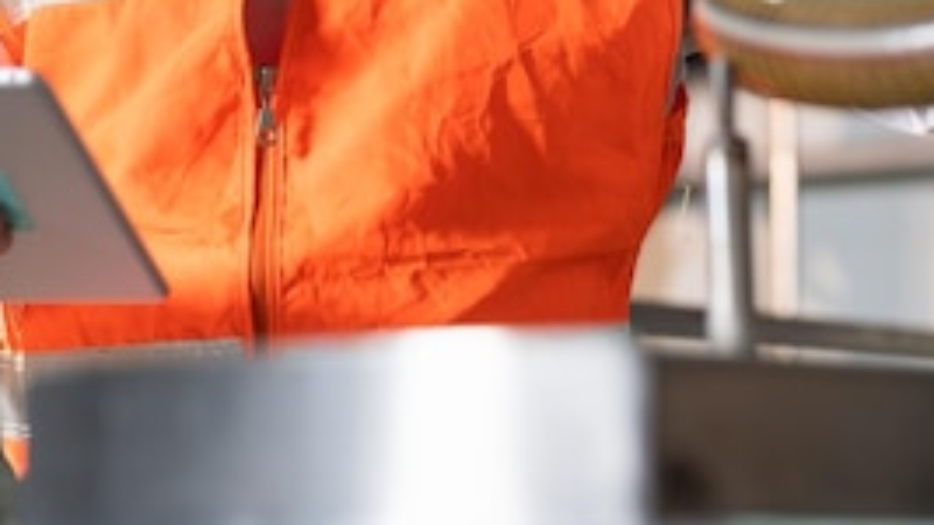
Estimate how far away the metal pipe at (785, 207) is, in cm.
412.1
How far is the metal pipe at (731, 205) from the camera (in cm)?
78.7
